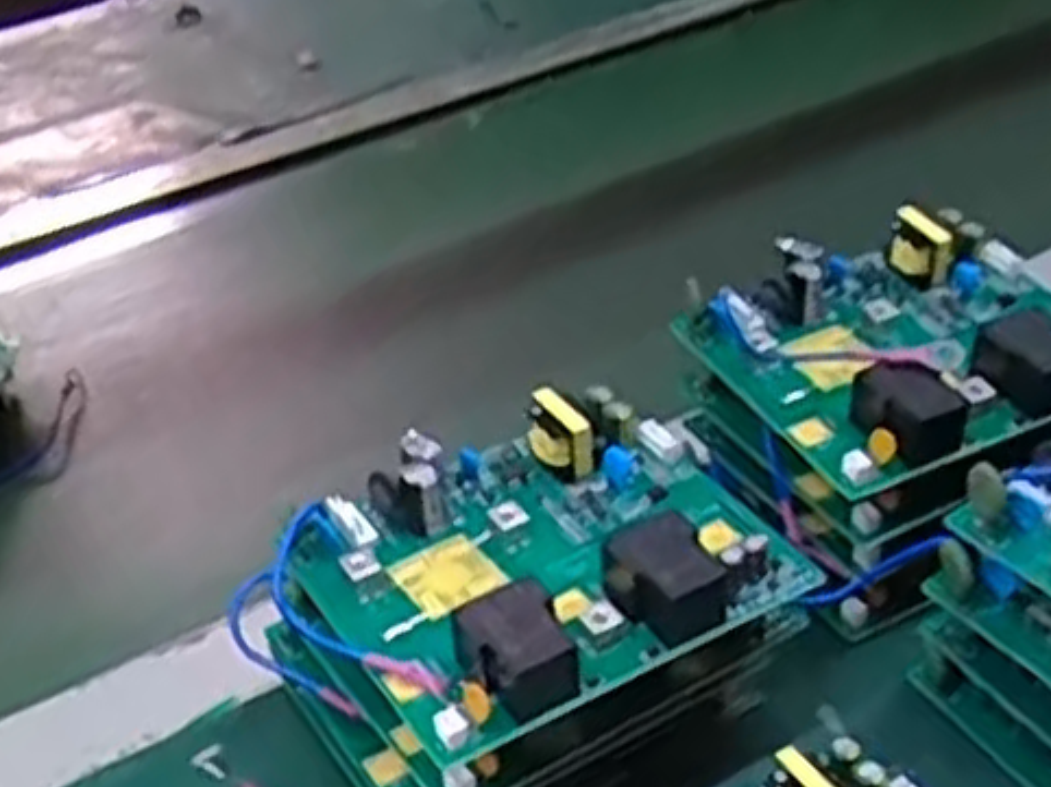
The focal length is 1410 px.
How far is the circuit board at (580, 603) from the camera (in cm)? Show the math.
Edge pixels: (338, 689), (712, 478)
Real size ≈ 13.0 cm
Size in the image = √((712 - 338)² + (689 - 478)²) = 429 px
Distance = focal length · real size / size in the image = 1410 · 13.0 / 429 = 42.7 cm
